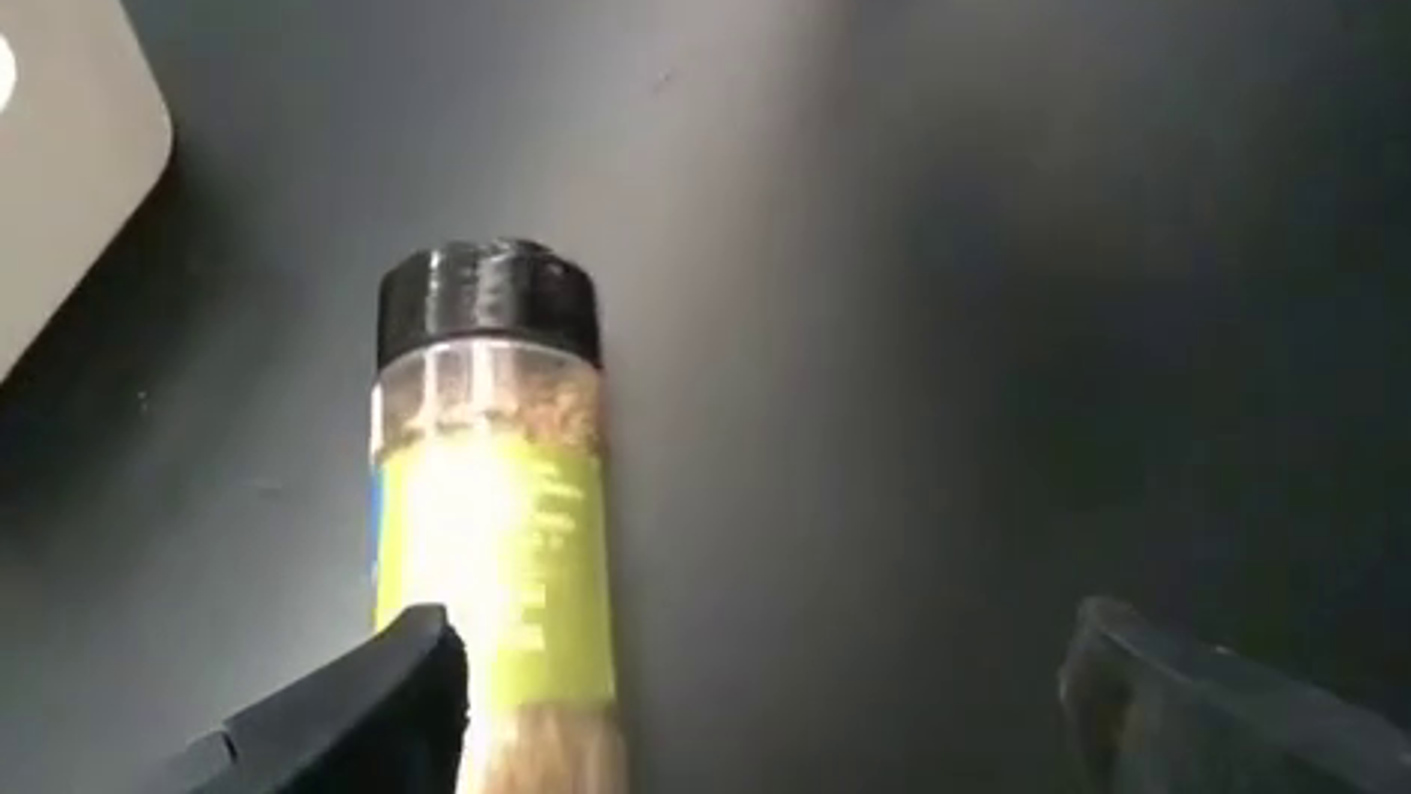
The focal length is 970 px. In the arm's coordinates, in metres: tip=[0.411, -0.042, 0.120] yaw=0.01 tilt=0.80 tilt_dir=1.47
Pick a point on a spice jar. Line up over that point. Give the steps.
Spice jar: pixel (489, 492)
Going straight down, the gripper lands at: (669, 792)
Gap right in the image ~ -0.038 m
Gap up in the image ~ 0.045 m
Image right, in the arm's axes = (cos(yaw), sin(yaw)) = (cos(0.01), sin(0.01)) = (1.000, 0.010)
Image up, in the arm's axes = (-sin(yaw), cos(yaw)) = (-0.010, 1.000)
Move = gap right * image right + gap up * image up = -0.038 * (1.000, 0.010) + 0.045 * (-0.010, 1.000) = (-0.038, 0.045) m
Target = tip + move = (0.411, -0.042) + (-0.038, 0.045) = (0.373, 0.003) m
Length of the move = sqrt((-0.038)**2 + 0.045**2) = 0.059 m
Lined up before the move (within 0.02 m)? 0.059 >= 0.02, so no
